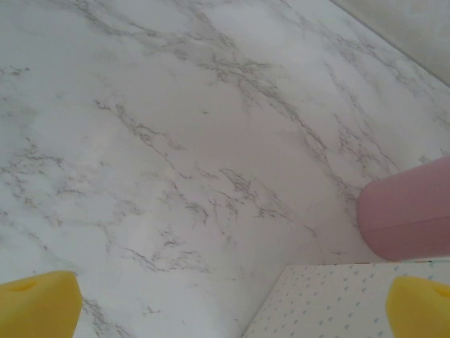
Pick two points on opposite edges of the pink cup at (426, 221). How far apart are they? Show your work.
Actual size ≈ 9.6 cm
Opposite edges: (422, 166), (430, 257)
Apparent size = √((430 - 422)² + (257 - 166)²) = 91 px
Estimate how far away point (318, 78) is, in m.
0.423
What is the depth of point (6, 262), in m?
0.250
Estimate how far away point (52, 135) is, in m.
0.285
